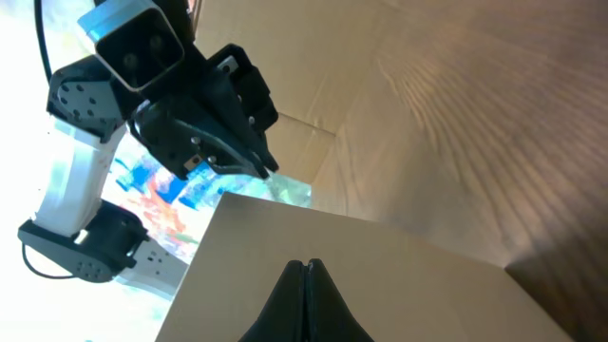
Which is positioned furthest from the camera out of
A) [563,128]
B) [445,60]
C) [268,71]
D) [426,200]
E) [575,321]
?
[268,71]

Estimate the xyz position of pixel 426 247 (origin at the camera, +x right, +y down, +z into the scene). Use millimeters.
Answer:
(98, 61, 240)

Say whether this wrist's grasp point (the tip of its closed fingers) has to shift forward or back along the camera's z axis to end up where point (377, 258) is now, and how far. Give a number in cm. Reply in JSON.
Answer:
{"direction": "forward", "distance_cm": 9.9}

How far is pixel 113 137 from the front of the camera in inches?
13.07

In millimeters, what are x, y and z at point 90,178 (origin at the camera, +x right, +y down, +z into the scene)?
(-240, 10, 349)

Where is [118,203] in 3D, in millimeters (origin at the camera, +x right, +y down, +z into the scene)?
(-680, 127, 1139)

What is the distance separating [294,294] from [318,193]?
34.27 inches

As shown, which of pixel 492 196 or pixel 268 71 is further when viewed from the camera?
pixel 268 71

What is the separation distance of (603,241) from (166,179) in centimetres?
113.0

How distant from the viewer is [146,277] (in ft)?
1.429

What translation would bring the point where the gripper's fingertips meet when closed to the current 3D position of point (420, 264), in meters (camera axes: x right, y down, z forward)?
(0.082, 0.030, 0.115)

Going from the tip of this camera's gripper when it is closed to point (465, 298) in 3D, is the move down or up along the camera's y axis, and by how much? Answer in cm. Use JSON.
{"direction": "down", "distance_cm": 4.6}

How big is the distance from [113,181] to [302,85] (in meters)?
0.770

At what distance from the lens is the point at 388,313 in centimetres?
15.0

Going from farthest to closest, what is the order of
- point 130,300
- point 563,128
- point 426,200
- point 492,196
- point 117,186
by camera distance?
point 130,300
point 117,186
point 426,200
point 492,196
point 563,128

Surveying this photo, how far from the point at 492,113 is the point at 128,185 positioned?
1.141 meters

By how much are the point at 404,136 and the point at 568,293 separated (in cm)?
33.5

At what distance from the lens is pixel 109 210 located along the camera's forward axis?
1.474ft

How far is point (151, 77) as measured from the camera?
193mm

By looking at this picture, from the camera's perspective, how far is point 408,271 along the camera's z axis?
195 mm

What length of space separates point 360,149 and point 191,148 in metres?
0.512

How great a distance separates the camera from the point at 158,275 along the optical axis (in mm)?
446

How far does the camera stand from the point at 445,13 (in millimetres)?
507

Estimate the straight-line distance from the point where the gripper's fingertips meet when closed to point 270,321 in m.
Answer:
0.037

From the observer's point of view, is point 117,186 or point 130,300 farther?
point 130,300

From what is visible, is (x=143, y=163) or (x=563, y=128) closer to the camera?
(x=563, y=128)

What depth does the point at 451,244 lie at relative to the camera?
316mm
